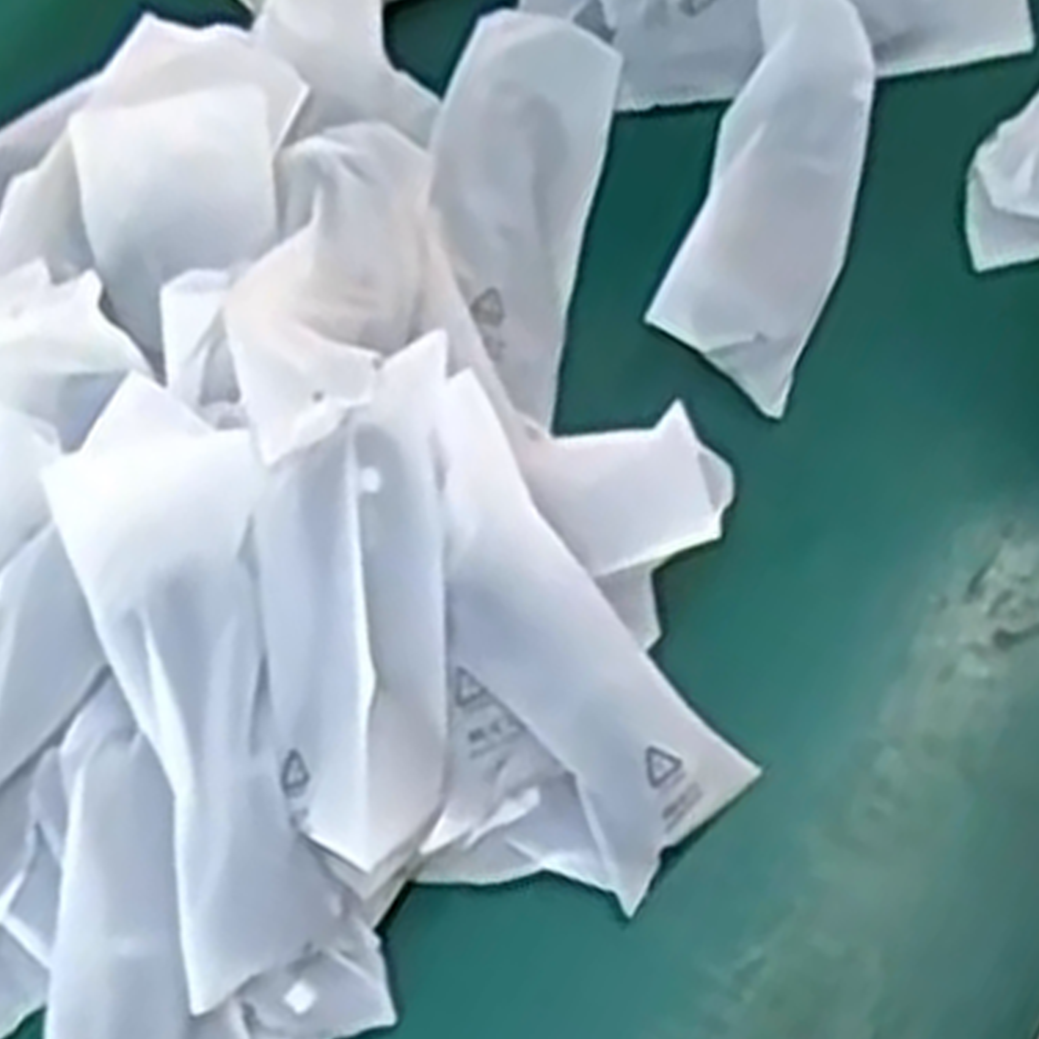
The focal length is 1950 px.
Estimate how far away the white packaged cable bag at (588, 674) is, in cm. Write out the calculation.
Opposite edges: (467, 372), (449, 880)
Physical span ~ 14.4 cm
Span in pixels = sqrt((467 - 449)**2 + (880 - 372)**2) = 508 px
Distance = focal length * physical span / span in pixels = 1950 * 14.4 / 508 = 55.3 cm
